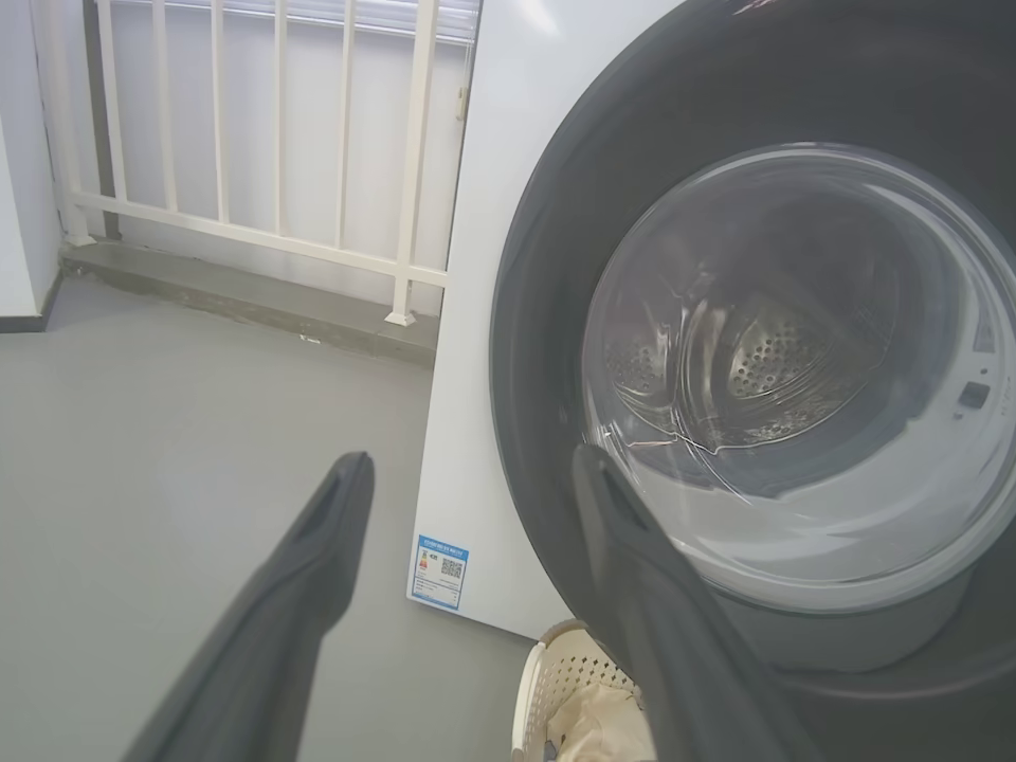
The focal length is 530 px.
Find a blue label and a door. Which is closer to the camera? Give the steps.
Blue label: at (440, 572), depth ≈ 64.2 cm
Door: at (542, 316), depth ≈ 46.8 cm
Depths: 46.8 < 64.2
Answer: door
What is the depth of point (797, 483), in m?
0.505
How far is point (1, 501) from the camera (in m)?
0.740
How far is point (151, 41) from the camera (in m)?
1.295
